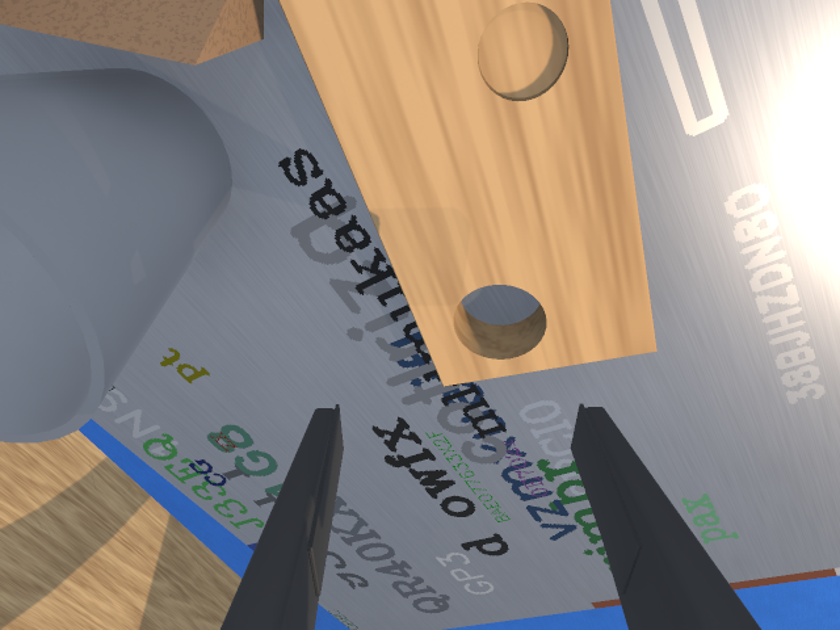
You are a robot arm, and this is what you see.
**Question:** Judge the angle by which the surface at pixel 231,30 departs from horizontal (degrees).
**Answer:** 90 degrees

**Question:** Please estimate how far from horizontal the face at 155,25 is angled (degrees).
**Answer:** 57 degrees

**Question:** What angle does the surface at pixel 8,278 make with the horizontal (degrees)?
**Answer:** 82 degrees

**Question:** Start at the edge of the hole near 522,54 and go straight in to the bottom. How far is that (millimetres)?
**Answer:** 4 mm

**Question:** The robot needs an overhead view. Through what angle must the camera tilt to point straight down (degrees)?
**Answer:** 36 degrees

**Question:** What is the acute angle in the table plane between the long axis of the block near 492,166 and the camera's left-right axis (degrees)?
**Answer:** 70 degrees

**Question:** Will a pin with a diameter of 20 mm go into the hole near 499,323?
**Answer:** yes

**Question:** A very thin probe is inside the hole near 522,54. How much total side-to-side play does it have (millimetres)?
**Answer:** 23 mm

